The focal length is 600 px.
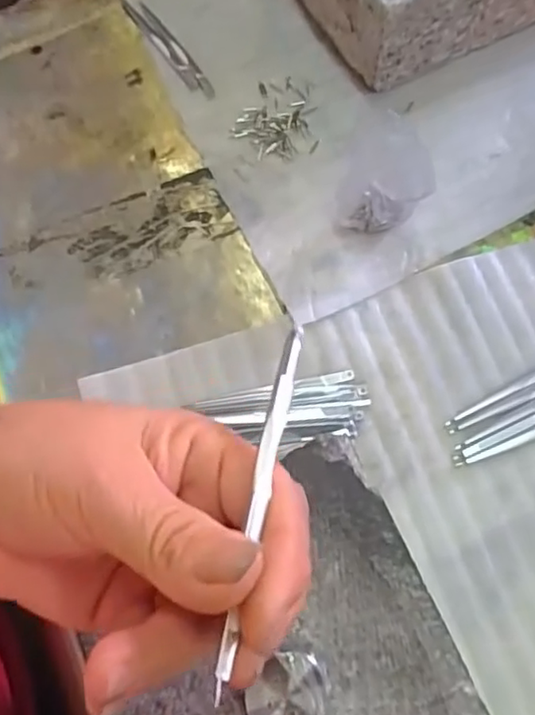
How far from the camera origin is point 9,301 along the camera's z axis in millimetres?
396

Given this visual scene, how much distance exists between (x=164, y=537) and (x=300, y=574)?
3.7cm

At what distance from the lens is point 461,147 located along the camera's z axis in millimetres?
407

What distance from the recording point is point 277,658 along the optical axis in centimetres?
25.7

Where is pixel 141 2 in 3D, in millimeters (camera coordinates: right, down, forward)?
(-99, -278, 459)

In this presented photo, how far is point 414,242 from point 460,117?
4.33 inches

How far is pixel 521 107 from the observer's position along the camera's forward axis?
41.3 cm

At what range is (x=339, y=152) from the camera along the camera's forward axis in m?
0.404

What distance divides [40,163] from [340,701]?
14.97 inches

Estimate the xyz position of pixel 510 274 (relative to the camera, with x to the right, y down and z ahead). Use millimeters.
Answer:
(157, -54, 379)

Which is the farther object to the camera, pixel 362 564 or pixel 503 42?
pixel 503 42

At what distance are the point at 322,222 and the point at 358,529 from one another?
20.2 centimetres

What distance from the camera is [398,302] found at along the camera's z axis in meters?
0.378

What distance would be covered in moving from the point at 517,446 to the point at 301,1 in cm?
36.1

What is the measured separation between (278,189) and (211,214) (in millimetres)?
49

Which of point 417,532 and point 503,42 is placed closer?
point 417,532

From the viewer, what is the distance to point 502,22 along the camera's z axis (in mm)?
418

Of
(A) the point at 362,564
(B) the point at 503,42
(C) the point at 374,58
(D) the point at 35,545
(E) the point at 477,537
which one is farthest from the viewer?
(B) the point at 503,42

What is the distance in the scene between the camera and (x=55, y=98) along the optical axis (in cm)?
44.1

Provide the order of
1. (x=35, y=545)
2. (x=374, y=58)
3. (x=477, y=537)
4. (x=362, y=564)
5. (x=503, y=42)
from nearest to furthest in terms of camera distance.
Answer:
(x=35, y=545), (x=362, y=564), (x=477, y=537), (x=374, y=58), (x=503, y=42)

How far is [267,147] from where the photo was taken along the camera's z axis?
41.5cm

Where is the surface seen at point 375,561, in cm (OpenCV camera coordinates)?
(5.0, 9.3, 28.3)

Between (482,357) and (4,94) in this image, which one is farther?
(4,94)
